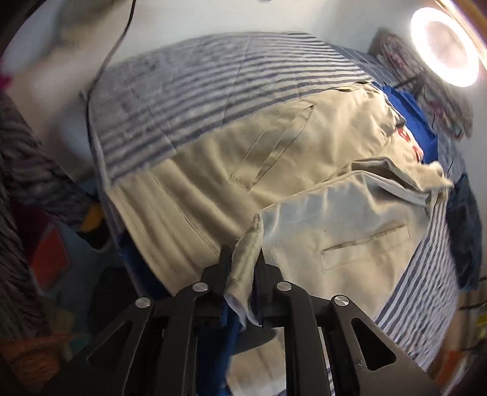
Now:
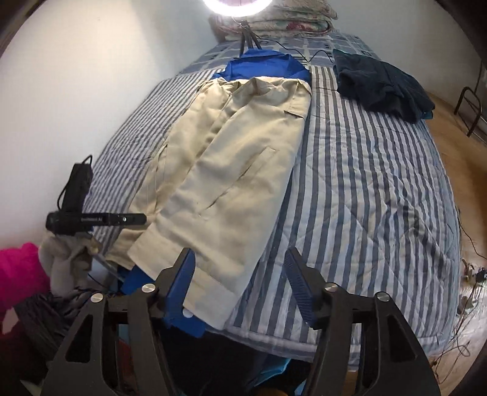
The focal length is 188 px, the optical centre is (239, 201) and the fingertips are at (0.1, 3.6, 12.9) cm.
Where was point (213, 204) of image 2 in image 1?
[338, 249]
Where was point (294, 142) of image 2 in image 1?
[417, 242]
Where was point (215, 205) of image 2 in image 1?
[339, 252]
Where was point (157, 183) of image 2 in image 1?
[278, 144]
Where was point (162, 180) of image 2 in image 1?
[285, 146]
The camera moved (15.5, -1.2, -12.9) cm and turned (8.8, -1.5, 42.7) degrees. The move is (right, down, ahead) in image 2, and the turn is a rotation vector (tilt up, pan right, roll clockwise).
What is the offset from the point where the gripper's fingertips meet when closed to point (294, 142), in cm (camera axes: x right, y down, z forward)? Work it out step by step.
Match in image 1: (417, 242)
Lens distortion: too large to triangulate
Estimated depth ≈ 31.2 cm
Right of the camera ≈ 9.7 cm
Down from the camera ≈ -10.4 cm
Offset = (right, down, depth) − fingertips = (9.7, -10.4, 31.2) − (0.1, 3.6, 12.9) = (9.6, -14.0, 18.3) cm
Would closing now pinch that exact spot? no
